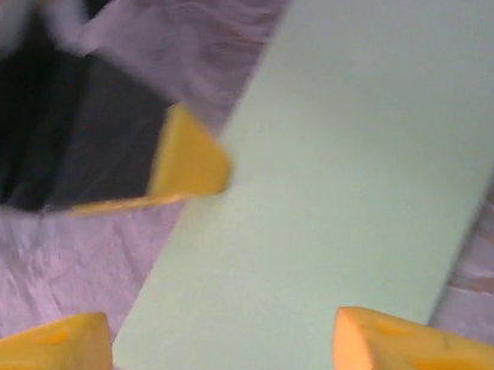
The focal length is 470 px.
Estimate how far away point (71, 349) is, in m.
0.07
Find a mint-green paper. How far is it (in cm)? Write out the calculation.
Location: (372, 126)
Opposite edges: (230, 121), (463, 239)
Size in pixels = sqrt((463 - 230)^2 + (239 - 121)^2) = 261 px
Real size: about 10.6 cm
Depth = focal length * real size / size in pixels = 470 * 10.6 / 261 = 19.1 cm
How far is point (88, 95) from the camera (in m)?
0.16
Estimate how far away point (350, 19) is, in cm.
21.2
